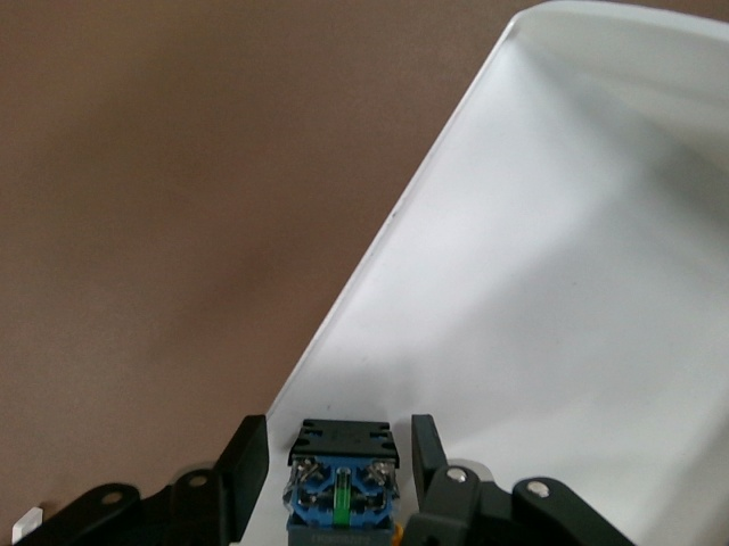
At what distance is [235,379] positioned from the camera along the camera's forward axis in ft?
1.251

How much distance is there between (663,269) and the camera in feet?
0.558

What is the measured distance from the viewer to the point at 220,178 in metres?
0.364

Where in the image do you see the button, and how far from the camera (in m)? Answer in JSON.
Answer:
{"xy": [342, 472], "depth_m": 0.145}

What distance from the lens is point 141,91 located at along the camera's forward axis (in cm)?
35.7

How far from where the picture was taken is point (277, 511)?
16.7 centimetres

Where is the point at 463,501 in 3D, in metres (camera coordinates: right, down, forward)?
(0.023, 0.054, 0.104)

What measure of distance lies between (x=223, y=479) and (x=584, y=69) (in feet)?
0.585

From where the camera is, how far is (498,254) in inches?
6.64

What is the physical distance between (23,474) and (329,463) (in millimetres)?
395

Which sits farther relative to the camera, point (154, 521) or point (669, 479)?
point (669, 479)

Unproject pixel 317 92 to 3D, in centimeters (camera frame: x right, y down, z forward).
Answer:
(-4.1, -14.9, 35.8)

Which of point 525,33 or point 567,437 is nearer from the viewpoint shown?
point 525,33

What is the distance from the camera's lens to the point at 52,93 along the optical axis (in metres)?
0.356

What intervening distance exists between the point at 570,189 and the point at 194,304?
0.311 metres

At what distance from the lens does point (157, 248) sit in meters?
0.370

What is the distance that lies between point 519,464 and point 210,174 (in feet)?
1.023

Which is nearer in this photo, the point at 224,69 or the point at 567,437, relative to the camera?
the point at 567,437
